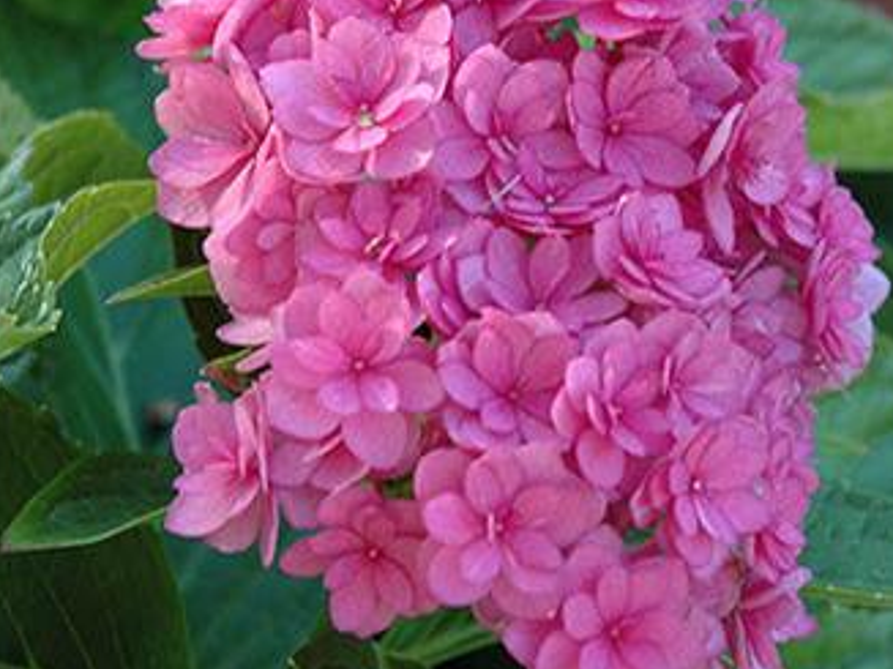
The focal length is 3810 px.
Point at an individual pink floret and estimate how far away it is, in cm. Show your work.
Pixel: (225, 476)
Edges: (208, 386), (233, 550)
Size in the image = √((233 − 208)² + (550 − 386)²) = 166 px
Actual size ≈ 2.9 cm
Depth = focal length × actual size ÷ size in the image = 3810 × 2.9 ÷ 166 = 66.6 cm
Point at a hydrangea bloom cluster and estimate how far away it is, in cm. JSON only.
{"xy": [503, 258], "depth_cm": 68.3}
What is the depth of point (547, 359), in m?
0.67
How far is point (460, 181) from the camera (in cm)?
68.7
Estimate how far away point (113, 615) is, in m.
0.78
